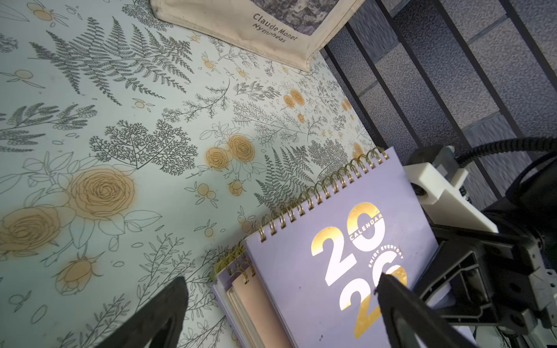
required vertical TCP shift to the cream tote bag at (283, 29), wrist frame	14.4 cm up
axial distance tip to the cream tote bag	35.8 cm
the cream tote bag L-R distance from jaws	0.4 cm right
